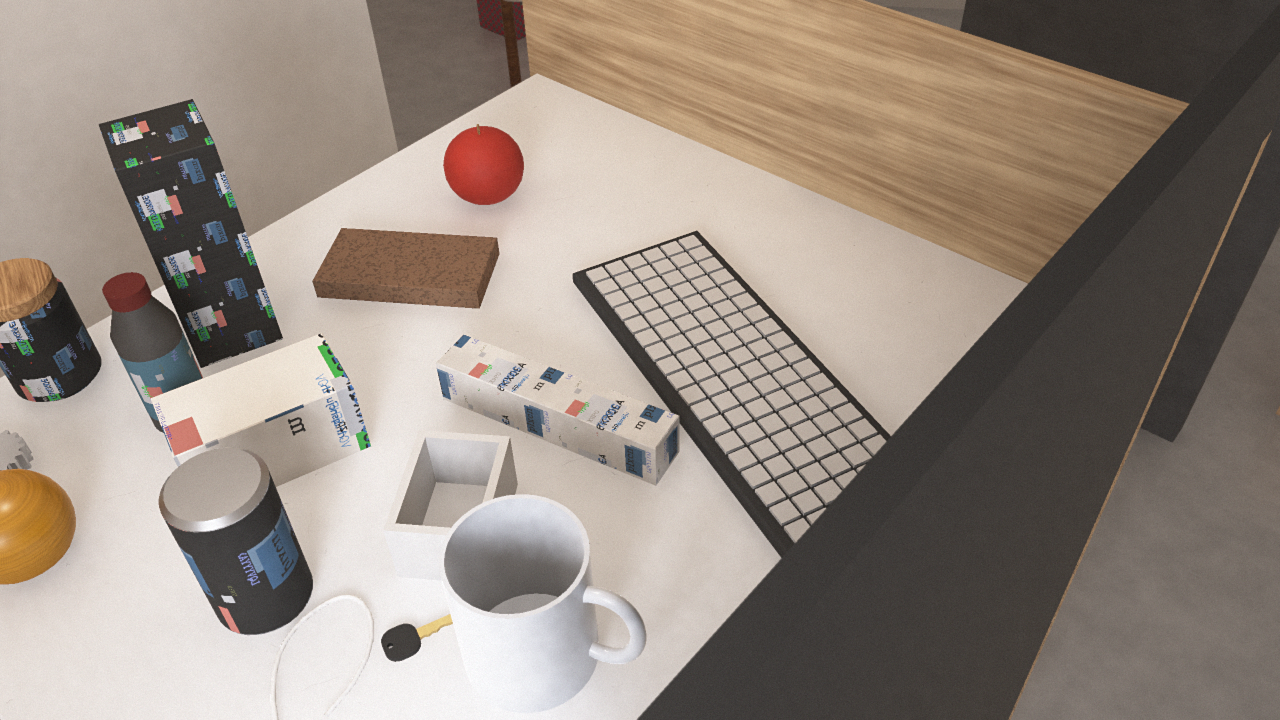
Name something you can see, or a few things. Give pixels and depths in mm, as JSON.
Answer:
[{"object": "keyboard", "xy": [736, 381], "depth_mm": 853}]

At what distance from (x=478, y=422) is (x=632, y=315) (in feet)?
0.535

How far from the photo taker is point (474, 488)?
2.619ft

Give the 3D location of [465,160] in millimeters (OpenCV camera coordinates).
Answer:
(-166, -189, 1013)

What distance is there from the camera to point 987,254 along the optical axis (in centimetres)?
96.8

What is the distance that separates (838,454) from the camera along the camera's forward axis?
0.795 m

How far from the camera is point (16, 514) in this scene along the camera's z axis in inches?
27.99

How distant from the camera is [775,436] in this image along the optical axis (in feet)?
2.655

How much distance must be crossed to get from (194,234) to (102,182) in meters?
0.537

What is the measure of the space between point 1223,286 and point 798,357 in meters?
1.209

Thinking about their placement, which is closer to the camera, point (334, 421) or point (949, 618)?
point (949, 618)

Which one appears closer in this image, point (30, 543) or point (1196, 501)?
point (30, 543)

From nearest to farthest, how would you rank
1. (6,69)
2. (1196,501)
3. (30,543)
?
(30,543) < (6,69) < (1196,501)

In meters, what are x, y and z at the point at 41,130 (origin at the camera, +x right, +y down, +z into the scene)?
(-0.663, -0.254, 1.181)

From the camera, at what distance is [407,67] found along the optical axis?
121.44 inches

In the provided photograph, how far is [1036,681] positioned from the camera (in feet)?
5.398

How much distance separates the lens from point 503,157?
1018mm

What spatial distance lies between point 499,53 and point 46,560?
261.5cm
